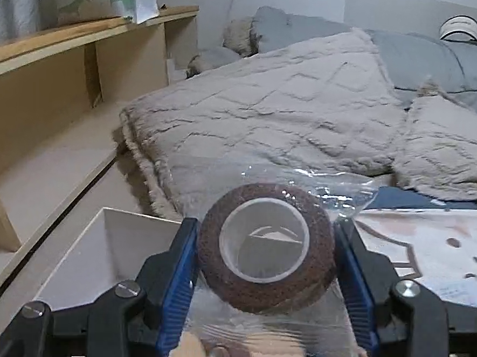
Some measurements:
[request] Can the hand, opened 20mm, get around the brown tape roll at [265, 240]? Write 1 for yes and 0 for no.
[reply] 0
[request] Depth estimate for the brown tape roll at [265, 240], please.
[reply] Around 10.4cm.
